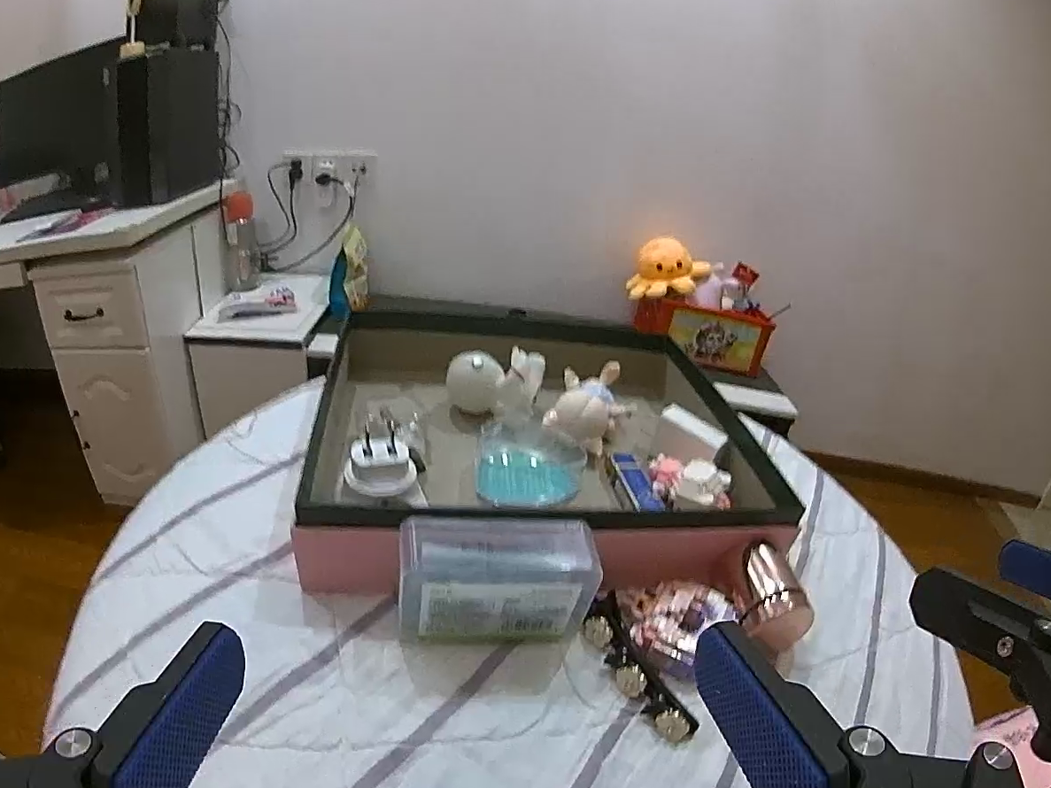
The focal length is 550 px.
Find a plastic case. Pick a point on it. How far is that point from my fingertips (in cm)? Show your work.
Where the fingertips would meet: at (463, 611), depth ≈ 13.1 cm
Plastic case: at (469, 579), depth ≈ 22.5 cm
Forward = object depth - fingertip depth = 22.5 - 13.1 = 9.4 cm
Right of the fingertips ≈ 0.2 cm
Down from the fingertips ≈ 1.1 cm
Distance = sqrt(forward^2 + right^2 + down^2) = sqrt(9.4^2 + 0.2^2 + 1.1^2) = 9.5 cm
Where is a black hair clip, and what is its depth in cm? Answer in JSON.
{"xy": [637, 679], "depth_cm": 23.5}
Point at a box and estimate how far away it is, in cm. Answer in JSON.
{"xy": [390, 355], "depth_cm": 43.8}
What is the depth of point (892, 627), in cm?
26.9
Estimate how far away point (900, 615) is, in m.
0.277
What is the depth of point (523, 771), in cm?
20.4
